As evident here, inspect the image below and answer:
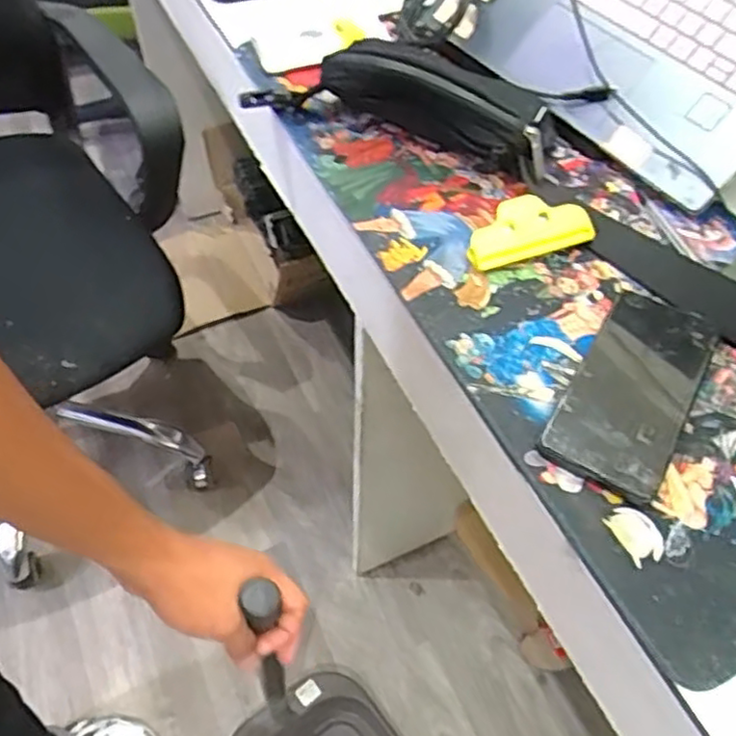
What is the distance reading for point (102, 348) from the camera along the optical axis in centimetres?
84.3

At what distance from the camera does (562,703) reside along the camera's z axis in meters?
1.019

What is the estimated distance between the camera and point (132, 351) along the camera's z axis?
846 millimetres

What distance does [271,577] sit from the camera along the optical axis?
0.484 m

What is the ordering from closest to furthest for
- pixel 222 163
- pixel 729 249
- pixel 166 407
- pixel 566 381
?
pixel 566 381 → pixel 729 249 → pixel 166 407 → pixel 222 163

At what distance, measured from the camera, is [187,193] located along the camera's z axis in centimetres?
159.4

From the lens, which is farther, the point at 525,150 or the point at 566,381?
the point at 525,150

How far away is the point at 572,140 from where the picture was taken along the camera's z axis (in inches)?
23.38

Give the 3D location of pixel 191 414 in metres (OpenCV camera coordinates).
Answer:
(-0.346, 0.091, 1.321)

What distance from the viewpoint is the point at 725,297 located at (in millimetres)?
480

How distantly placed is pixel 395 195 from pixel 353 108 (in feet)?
0.344

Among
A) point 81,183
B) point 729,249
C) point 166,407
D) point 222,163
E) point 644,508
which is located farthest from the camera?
point 222,163

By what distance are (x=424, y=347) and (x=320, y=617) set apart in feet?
2.469

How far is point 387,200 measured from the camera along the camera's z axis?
1.839ft

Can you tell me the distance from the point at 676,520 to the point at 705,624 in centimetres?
5.9

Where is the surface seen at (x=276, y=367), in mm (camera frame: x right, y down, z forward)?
(-192, -1, 1424)

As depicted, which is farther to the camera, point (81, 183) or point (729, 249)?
point (81, 183)

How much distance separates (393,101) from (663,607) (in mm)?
430

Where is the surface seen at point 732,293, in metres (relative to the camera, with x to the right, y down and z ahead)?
(0.259, -0.053, 0.480)

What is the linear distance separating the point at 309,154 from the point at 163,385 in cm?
88.7

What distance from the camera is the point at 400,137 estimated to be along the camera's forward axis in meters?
0.603

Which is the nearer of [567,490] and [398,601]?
[567,490]

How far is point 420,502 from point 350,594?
215mm
